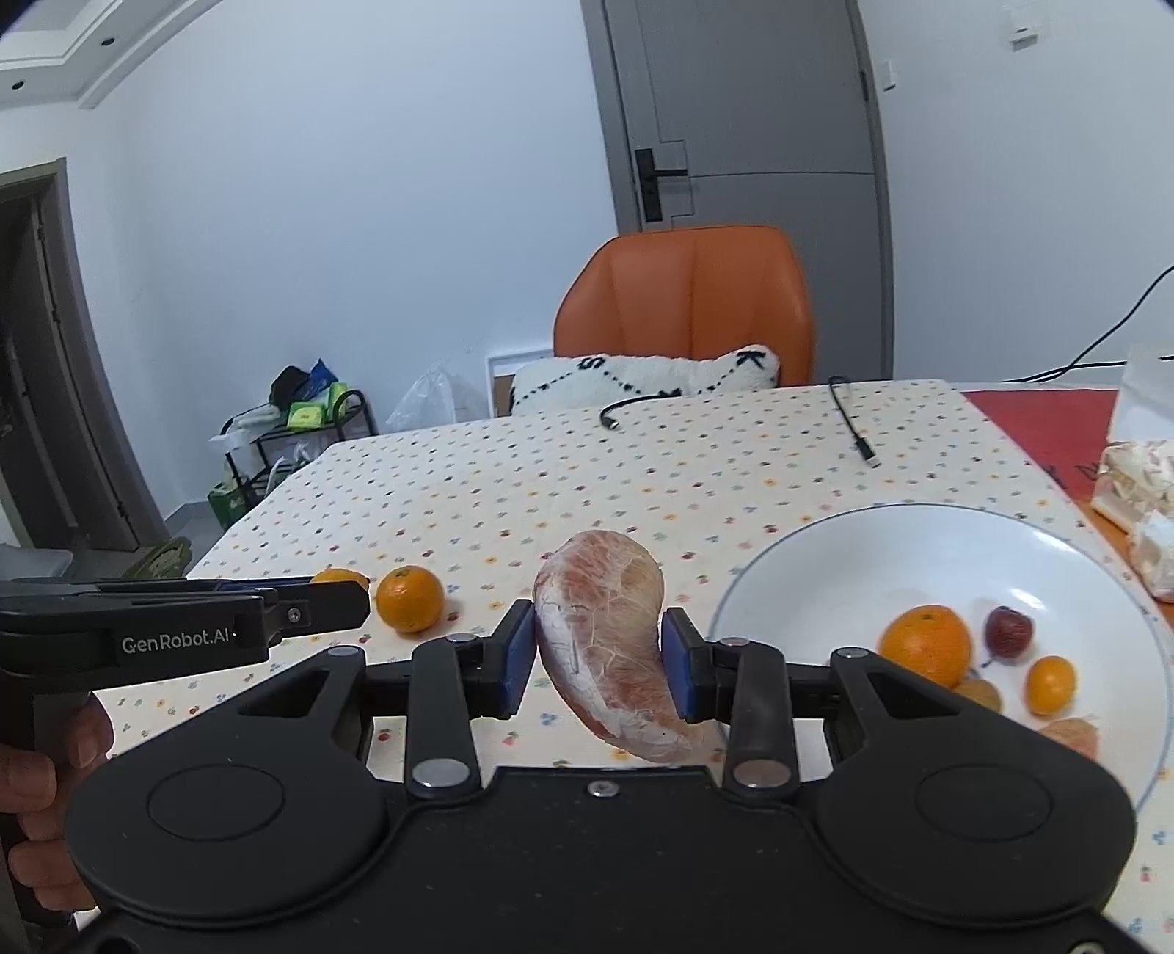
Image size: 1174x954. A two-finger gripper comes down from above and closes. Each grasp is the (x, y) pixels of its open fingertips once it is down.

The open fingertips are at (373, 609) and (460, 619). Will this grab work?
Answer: Yes

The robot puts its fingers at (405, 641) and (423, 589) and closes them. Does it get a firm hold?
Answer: Yes

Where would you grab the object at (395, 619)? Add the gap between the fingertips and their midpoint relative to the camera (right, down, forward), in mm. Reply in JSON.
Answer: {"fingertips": [[372, 624], [459, 600]], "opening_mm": 55, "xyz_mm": [-108, 74, 296]}

